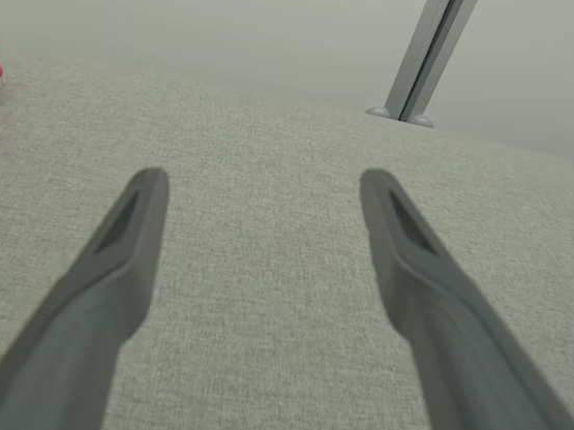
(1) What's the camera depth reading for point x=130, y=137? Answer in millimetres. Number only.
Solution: 328
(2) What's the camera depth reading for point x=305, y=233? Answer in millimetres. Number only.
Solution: 293
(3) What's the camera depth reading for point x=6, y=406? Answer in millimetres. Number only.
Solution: 63
